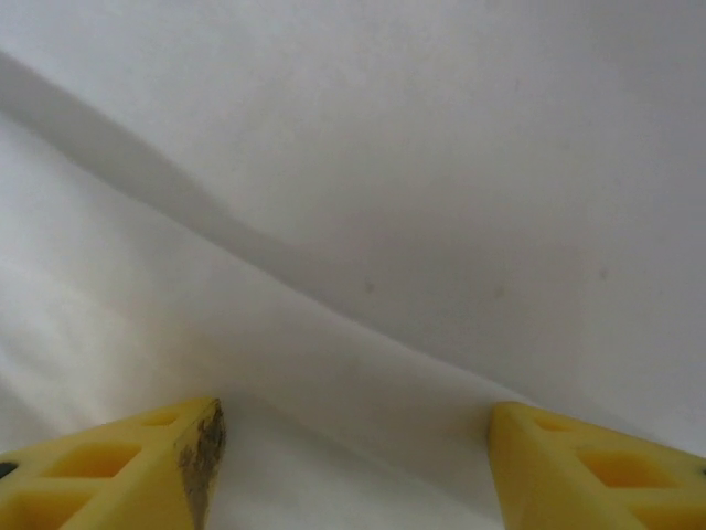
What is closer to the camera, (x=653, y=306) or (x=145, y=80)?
(x=145, y=80)

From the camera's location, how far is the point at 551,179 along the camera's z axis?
0.099m

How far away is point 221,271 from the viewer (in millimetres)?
94

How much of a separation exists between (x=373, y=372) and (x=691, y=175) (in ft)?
0.293

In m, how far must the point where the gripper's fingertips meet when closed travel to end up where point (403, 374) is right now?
0.015

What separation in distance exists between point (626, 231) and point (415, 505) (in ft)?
0.277

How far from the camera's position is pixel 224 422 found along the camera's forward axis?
0.313 feet

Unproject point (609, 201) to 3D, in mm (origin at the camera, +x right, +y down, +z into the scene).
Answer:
(61, -15, 101)

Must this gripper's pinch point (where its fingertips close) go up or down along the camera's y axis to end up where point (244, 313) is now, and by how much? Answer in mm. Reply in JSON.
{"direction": "up", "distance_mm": 23}

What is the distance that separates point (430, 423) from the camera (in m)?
0.104

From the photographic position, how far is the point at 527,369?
10.5cm

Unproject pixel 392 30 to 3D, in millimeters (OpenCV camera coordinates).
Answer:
(9, -49, 90)

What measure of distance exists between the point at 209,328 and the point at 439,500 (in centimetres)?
7.1

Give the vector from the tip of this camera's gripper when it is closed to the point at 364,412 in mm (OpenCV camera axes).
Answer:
(2, 1, 8)

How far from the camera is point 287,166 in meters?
0.092

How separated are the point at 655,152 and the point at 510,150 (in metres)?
0.036

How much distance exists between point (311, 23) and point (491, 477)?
0.373 feet

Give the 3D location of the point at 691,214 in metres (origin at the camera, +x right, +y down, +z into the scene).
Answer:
(0.083, -0.012, 0.104)

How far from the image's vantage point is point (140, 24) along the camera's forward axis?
0.278 ft

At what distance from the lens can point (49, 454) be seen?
67 millimetres

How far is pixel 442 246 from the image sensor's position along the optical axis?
0.321ft

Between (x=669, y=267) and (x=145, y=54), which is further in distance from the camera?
(x=669, y=267)

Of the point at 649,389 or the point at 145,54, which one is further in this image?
the point at 649,389

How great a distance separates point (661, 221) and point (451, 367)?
2.43 inches

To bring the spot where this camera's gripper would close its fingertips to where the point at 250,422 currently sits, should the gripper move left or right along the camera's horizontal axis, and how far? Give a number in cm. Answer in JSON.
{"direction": "left", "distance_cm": 2.4}
